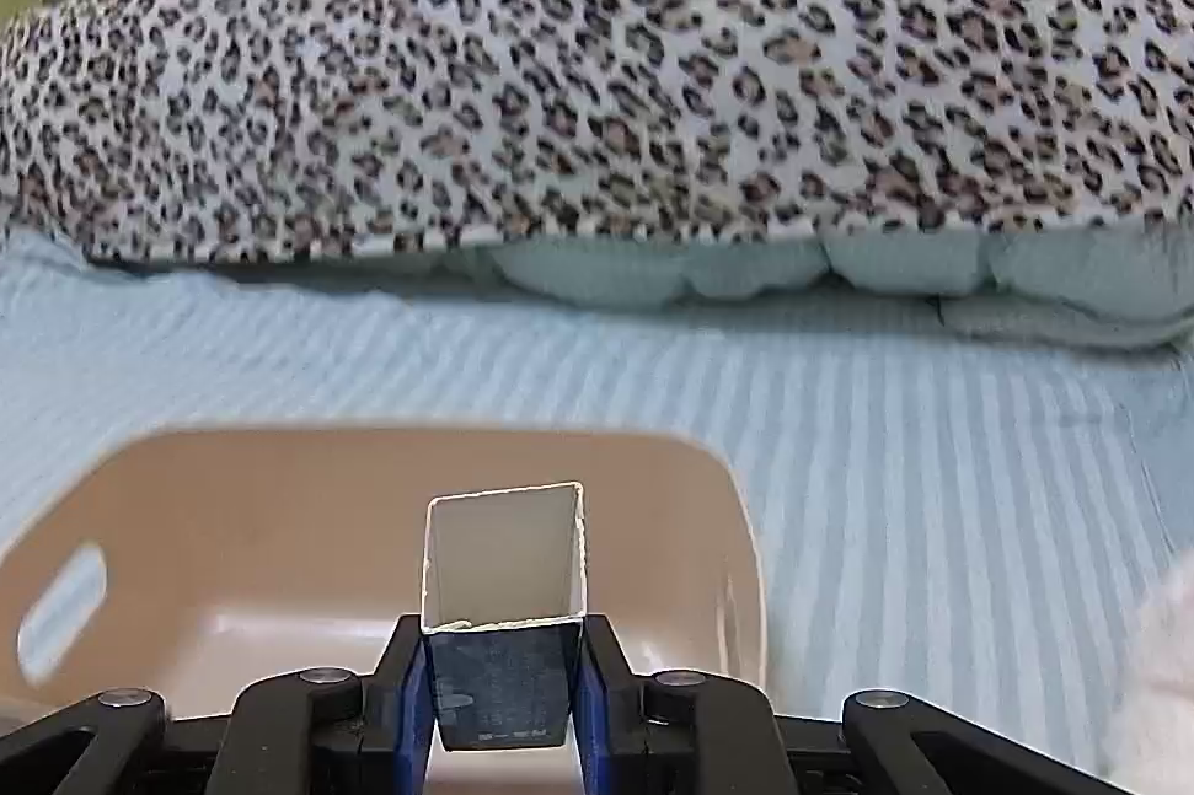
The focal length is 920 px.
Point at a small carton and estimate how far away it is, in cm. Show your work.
Location: (507, 611)
Edges: (501, 490), (506, 747)
Size in the image = √((506 - 501)² + (747 - 490)²) = 257 px
Actual size ≈ 3.5 cm
Depth = focal length · actual size / size in the image = 920 · 3.5 / 257 = 12.5 cm
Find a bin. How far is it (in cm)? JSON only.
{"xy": [144, 537], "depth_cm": 43.4}
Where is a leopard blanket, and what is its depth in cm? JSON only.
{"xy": [636, 58], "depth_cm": 66.4}
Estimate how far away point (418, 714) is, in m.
0.100
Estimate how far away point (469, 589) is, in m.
0.120
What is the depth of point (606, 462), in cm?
41.4
